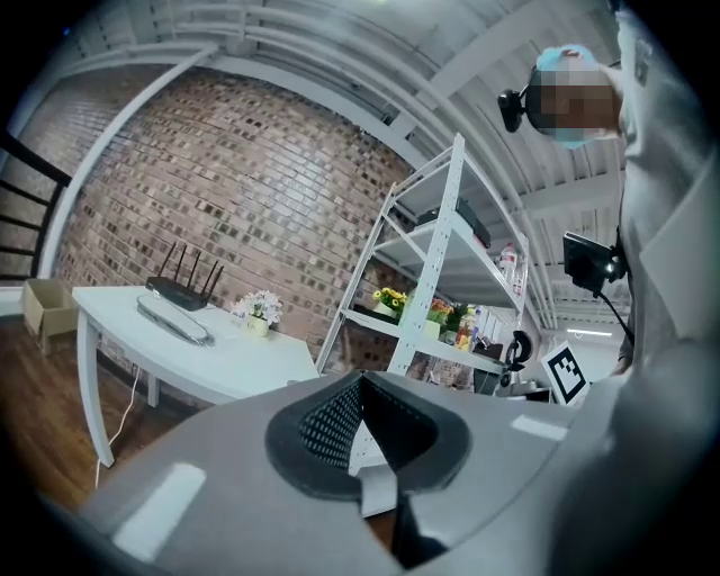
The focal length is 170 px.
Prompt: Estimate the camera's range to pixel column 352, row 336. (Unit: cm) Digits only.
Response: 105.7

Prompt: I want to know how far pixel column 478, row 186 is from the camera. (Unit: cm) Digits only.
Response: 73.1

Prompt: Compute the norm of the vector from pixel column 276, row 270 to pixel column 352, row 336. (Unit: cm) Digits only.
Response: 61.3

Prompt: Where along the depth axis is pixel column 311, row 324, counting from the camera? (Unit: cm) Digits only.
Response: 95.0

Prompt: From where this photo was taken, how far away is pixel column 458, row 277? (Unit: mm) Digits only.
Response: 920

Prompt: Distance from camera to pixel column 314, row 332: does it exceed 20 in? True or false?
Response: True.

